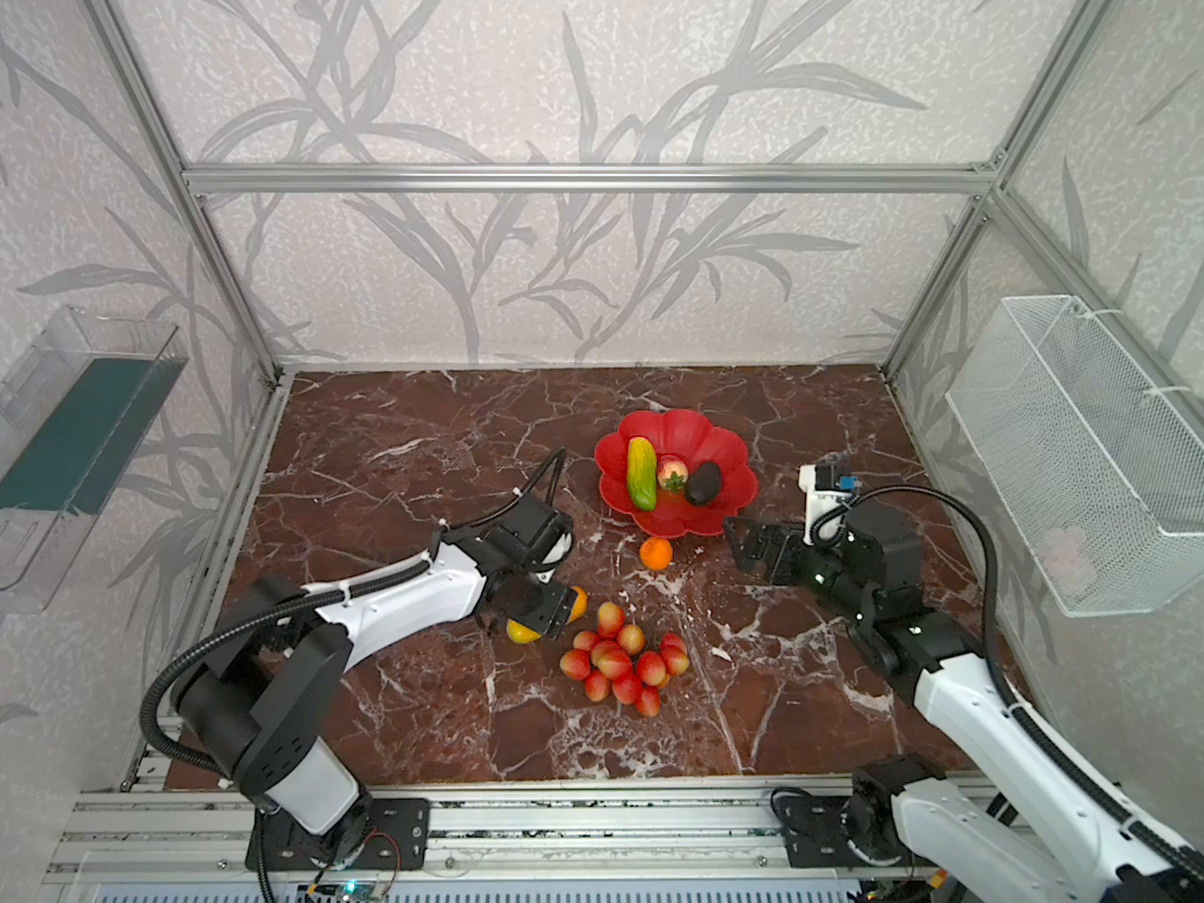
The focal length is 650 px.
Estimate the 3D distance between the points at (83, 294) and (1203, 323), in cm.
126.8
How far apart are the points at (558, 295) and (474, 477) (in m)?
0.354
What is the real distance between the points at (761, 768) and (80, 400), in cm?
92.4
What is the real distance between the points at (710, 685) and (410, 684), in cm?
39.9
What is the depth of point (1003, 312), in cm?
80.4
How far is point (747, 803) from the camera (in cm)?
78.9
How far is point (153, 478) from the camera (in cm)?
93.2
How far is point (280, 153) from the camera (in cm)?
94.7
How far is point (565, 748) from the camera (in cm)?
82.0
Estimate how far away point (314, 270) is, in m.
1.107
